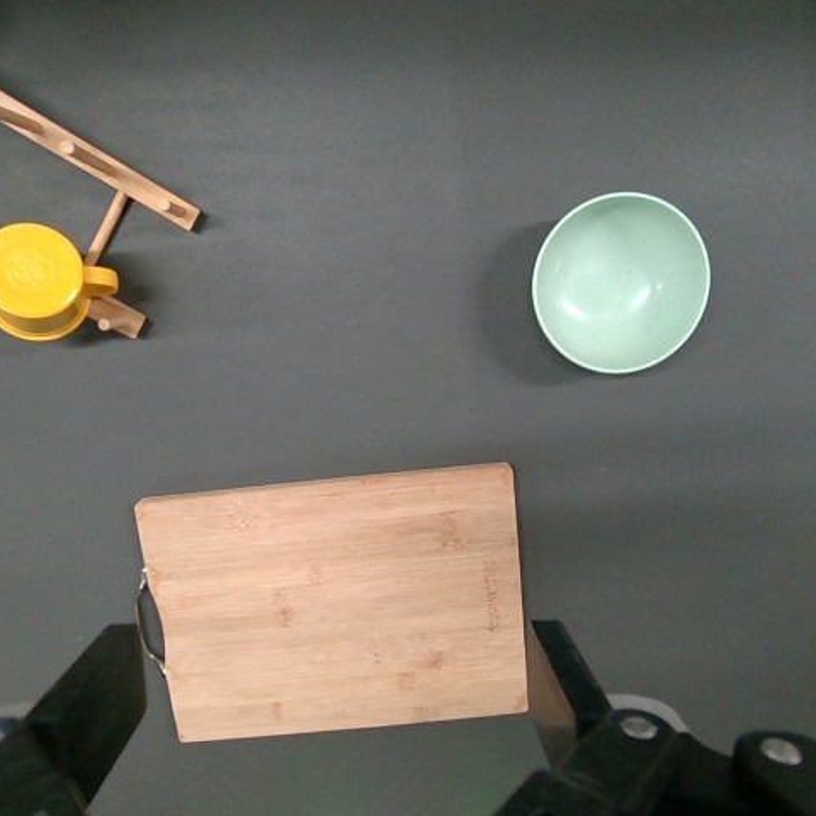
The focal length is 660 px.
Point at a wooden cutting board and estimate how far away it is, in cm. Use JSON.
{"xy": [334, 604], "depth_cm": 59.0}
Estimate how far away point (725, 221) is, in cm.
54.1
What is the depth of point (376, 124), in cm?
52.9
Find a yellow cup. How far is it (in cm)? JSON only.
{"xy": [36, 281], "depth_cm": 45.0}
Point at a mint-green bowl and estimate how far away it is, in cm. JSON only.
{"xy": [621, 276], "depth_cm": 53.6}
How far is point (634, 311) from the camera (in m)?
0.538
